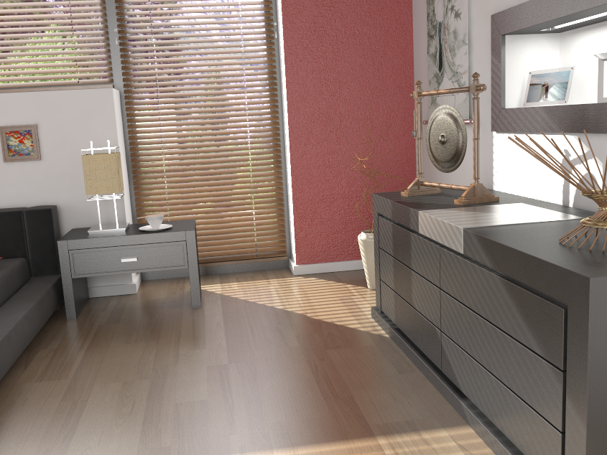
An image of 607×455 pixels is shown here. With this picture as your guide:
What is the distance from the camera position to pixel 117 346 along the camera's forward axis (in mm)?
2854

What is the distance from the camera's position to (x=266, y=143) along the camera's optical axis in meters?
4.03

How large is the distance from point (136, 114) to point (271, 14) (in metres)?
1.04

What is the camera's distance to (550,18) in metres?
2.38

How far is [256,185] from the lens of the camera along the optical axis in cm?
408

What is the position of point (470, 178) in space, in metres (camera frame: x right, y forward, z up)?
(0.84, 3.23, 0.25)

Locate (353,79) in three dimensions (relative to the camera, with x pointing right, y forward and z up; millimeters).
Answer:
(306, 3893, 903)

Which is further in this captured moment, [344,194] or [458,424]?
[344,194]

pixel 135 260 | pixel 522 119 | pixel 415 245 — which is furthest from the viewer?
pixel 135 260

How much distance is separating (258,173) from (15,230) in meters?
1.48

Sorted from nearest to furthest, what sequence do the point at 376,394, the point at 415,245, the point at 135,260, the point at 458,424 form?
the point at 458,424 < the point at 376,394 < the point at 415,245 < the point at 135,260

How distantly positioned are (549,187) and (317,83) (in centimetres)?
177

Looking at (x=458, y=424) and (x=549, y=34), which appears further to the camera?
(x=549, y=34)

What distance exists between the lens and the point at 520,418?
168 centimetres

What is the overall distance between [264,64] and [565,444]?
3.10 m

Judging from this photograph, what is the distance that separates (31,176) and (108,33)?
3.22 ft

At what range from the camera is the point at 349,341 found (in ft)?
9.11

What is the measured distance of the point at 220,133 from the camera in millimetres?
3982

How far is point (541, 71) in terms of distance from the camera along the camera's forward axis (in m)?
2.70

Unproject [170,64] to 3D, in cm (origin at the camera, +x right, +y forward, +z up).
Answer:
(-81, 389, 100)

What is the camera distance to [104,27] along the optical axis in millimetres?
3777

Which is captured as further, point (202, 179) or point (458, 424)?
point (202, 179)

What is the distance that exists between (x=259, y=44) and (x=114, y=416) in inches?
100
